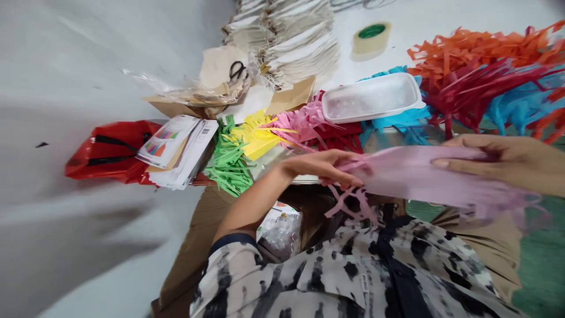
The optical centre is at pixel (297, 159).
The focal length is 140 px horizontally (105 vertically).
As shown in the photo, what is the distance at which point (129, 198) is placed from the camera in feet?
2.000

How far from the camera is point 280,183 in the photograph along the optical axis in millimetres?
265

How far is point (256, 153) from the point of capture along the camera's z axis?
420 millimetres

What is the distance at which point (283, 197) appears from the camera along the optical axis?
1.688 ft

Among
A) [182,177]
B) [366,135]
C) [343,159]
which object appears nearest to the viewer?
[343,159]

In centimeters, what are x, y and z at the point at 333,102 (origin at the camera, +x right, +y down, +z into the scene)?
(10.0, -21.1, 38.3)

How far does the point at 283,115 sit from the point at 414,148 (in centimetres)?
34.9

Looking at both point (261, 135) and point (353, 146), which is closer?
point (353, 146)

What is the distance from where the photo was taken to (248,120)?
0.540 metres

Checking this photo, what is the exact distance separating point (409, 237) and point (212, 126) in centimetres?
79.9

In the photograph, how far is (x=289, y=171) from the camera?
0.255m

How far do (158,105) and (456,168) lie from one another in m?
0.994

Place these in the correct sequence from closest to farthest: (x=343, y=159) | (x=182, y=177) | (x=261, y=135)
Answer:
1. (x=343, y=159)
2. (x=261, y=135)
3. (x=182, y=177)

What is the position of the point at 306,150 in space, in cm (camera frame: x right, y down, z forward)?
(2.7, -3.4, 40.2)

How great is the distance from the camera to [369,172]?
0.250 meters

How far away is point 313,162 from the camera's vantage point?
238 mm

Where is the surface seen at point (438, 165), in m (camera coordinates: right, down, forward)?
(0.217, 0.011, 0.211)

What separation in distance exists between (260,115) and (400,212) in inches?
28.06

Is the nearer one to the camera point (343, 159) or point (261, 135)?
point (343, 159)

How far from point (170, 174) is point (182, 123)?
0.266 m

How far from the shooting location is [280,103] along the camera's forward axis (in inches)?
20.54

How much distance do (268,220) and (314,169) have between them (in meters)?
0.839
